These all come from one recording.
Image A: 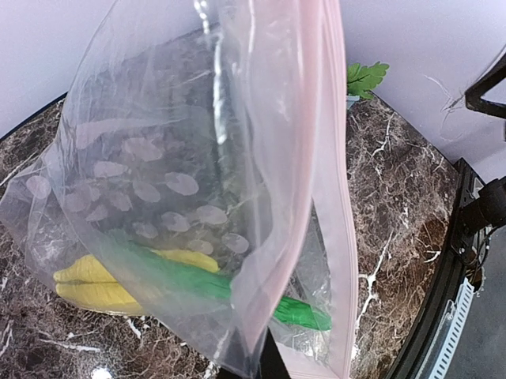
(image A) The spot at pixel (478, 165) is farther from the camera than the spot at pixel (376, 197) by 4.4 inches.
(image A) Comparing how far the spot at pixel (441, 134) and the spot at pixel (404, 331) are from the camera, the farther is the spot at pixel (441, 134).
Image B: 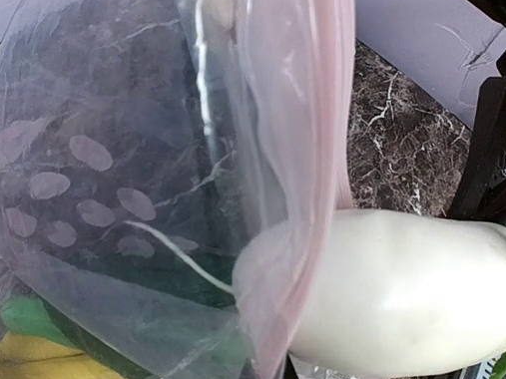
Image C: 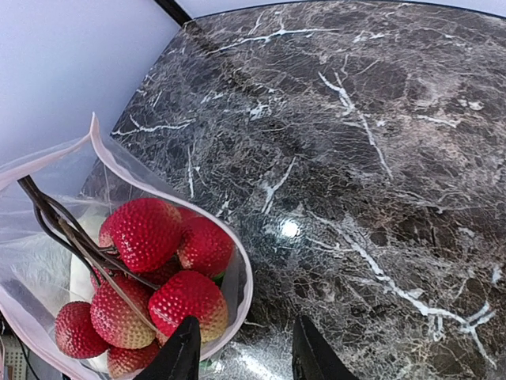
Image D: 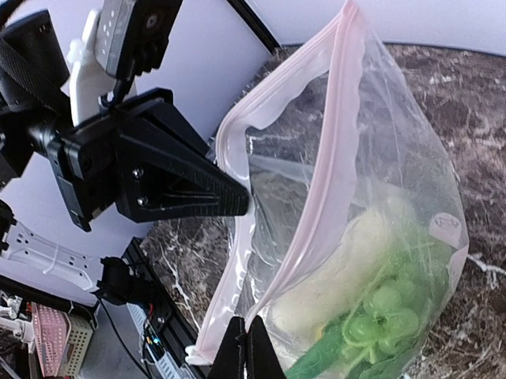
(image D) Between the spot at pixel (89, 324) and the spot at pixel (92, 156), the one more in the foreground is the spot at pixel (92, 156).
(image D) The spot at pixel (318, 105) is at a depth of 20.4 inches.
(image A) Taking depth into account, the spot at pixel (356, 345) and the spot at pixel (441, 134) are 23.0 inches apart.
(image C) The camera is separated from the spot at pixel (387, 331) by 7.2 inches.
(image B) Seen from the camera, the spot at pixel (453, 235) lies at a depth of 3.4 inches.
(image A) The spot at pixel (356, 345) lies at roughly 12.1 inches from the camera.
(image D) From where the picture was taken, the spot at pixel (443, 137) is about 12.9 inches away.
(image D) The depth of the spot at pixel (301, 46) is 26.7 inches.
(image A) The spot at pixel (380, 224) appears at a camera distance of 16.1 inches.
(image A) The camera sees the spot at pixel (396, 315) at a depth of 13.3 inches.
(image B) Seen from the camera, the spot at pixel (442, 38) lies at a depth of 21.9 inches.
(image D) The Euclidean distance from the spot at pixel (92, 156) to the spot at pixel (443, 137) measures 17.0 inches.
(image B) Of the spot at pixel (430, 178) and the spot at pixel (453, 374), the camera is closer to the spot at pixel (453, 374).
